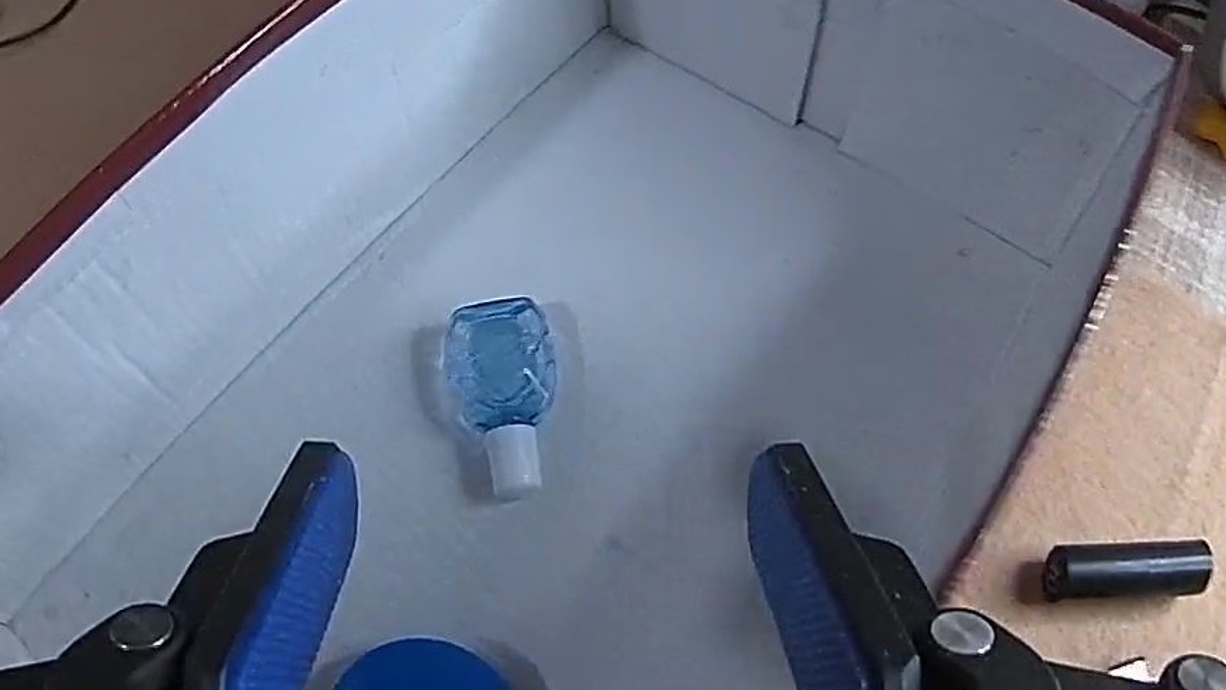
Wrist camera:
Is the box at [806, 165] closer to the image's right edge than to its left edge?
yes

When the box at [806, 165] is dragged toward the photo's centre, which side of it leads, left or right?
left

